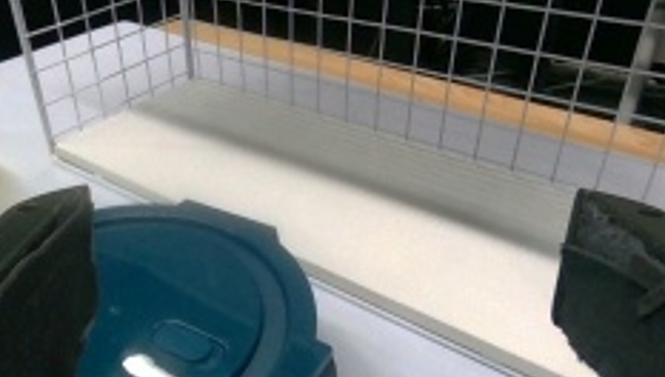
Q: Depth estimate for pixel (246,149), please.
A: about 43.7 centimetres
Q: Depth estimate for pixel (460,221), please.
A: about 37.1 centimetres
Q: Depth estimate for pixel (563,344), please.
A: about 29.3 centimetres
